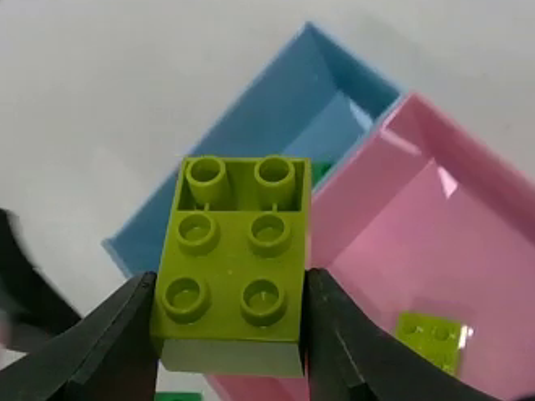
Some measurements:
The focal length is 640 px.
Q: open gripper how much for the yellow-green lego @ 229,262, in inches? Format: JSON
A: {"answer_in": 1.2}
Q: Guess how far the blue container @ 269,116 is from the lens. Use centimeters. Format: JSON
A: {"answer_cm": 36.4}
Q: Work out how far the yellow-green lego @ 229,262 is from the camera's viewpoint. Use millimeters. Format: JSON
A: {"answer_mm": 135}
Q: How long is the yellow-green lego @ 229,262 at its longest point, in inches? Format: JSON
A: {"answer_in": 1.9}
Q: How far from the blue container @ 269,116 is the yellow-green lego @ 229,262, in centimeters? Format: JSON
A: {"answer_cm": 23.7}
